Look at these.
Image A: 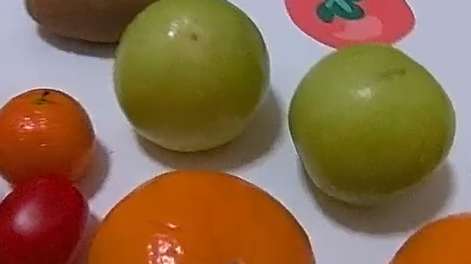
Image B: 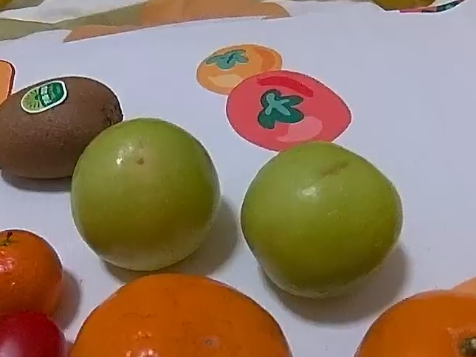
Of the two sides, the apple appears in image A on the right.
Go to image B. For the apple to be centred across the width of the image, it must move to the left.
